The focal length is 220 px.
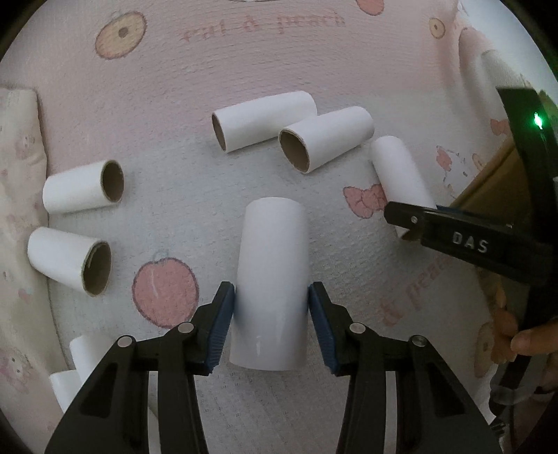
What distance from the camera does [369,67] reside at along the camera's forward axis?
24.8 cm

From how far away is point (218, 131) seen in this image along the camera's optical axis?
183mm

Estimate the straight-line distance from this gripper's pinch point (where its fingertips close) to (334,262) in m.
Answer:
0.048

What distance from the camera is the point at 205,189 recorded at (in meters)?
0.168

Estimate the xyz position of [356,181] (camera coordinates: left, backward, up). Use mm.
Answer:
(-73, -183, 47)

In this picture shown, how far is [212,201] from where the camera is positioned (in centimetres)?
16.4

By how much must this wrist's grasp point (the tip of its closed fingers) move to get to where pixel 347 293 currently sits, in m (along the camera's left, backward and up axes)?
(-0.050, -0.010, -0.008)

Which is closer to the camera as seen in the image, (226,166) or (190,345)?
(190,345)

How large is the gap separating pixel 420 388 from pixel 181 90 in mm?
311

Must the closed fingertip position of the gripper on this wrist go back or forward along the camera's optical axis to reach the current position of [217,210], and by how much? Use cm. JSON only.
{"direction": "forward", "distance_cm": 3.0}

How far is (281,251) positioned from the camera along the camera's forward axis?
121mm

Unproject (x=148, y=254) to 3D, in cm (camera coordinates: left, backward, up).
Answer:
(9.6, -14.1, -1.7)

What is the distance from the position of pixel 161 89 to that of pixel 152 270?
8.50 inches

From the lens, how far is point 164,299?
0.422 feet

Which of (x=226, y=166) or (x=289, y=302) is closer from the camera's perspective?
(x=289, y=302)

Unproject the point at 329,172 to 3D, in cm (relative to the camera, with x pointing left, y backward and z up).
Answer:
(-4.8, -18.5, 5.4)

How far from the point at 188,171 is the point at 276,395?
0.616 feet

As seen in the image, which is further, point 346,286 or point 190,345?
point 346,286

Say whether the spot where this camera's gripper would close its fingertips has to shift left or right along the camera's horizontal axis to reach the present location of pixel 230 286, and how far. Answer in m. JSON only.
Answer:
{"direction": "left", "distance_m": 0.025}

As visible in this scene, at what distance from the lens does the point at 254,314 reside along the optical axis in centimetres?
10.9

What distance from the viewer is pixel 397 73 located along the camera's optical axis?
0.853 ft

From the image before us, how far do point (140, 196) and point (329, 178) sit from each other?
6.66 inches

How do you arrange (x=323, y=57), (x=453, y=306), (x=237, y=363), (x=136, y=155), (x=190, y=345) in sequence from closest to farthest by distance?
1. (x=190, y=345)
2. (x=237, y=363)
3. (x=453, y=306)
4. (x=136, y=155)
5. (x=323, y=57)

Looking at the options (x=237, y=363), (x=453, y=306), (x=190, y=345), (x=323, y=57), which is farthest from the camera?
(x=323, y=57)

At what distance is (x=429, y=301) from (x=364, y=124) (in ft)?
0.572

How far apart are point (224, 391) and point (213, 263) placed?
3.49 inches

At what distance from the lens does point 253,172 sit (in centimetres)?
17.7
